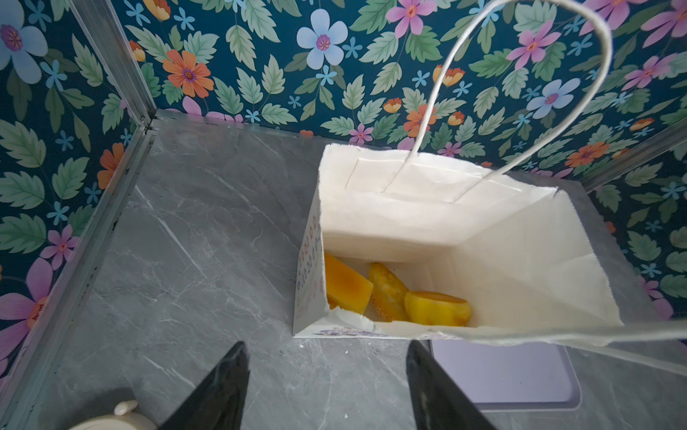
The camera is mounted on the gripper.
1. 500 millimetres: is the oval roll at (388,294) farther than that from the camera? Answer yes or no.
No.
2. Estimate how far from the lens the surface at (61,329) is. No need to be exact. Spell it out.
Three hundred twenty-three millimetres.
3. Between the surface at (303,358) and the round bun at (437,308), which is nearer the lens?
The round bun at (437,308).
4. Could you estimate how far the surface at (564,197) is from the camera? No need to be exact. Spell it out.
Two hundred seven millimetres.
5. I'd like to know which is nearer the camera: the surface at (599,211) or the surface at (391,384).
The surface at (391,384).
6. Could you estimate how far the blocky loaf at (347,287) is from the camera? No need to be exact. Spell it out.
Three hundred thirty-two millimetres.
